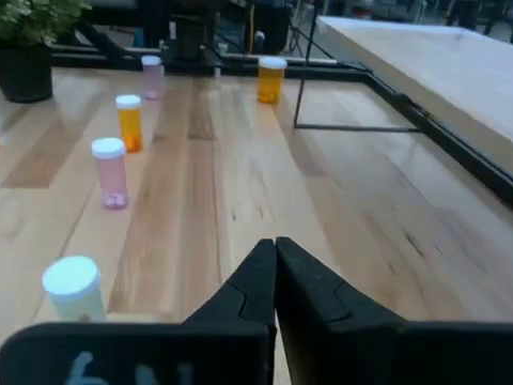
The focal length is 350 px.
In the left-right direction, the white cap at column 72, row 274 is displaced from the claw by 10 cm left.
From the wrist cam's viewpoint, getting the tool on the small orange bottle at column 128, row 102 means going up.
From the end effector fingertips to the pink bottle at column 107, row 145 it is 23 cm.
